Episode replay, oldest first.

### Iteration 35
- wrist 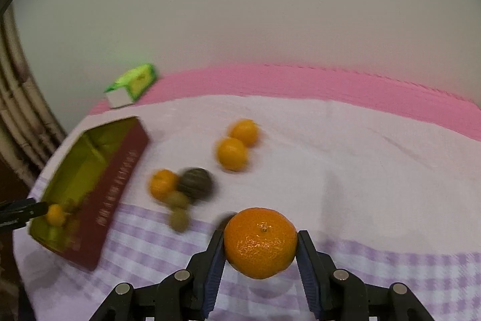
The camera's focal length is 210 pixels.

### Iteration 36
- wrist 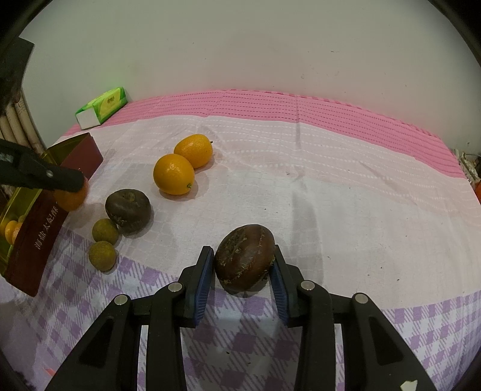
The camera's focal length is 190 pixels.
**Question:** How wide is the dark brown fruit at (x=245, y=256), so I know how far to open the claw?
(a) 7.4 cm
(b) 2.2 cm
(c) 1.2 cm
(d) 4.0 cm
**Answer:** (d) 4.0 cm

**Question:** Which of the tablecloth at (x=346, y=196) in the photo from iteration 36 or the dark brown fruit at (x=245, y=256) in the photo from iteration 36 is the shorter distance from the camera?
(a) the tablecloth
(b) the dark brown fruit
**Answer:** (b) the dark brown fruit

